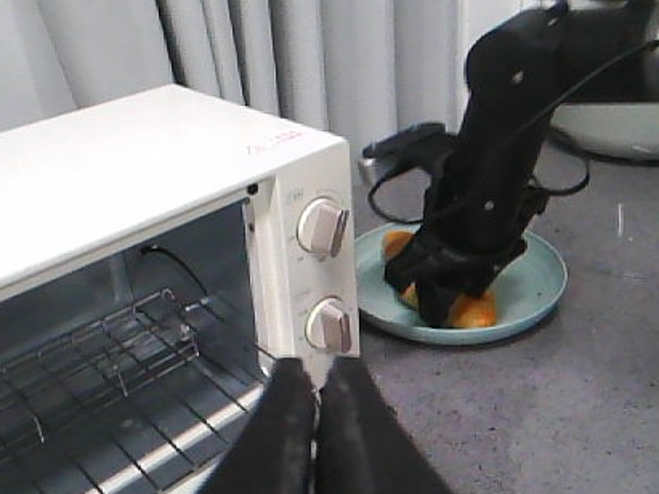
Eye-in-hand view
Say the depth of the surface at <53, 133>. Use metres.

The depth is 0.528 metres.

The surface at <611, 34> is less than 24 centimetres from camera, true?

Nope

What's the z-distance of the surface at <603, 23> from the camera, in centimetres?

Roughly 44.2 centimetres from the viewpoint.

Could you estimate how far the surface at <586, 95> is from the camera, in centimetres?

About 45.9 centimetres.

